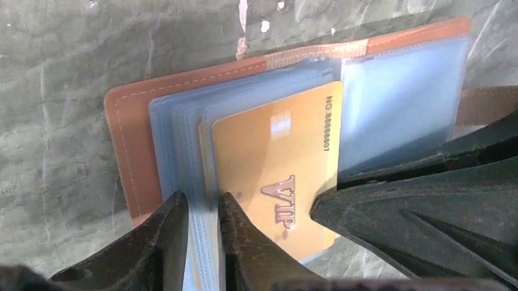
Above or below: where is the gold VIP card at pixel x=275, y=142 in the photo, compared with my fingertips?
The gold VIP card at pixel x=275, y=142 appears above the fingertips in the photo.
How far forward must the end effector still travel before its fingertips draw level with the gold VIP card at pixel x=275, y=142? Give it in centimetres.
1.7 centimetres forward.
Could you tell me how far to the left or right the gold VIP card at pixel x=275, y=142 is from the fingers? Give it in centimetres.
My estimate is 2.7 centimetres right.
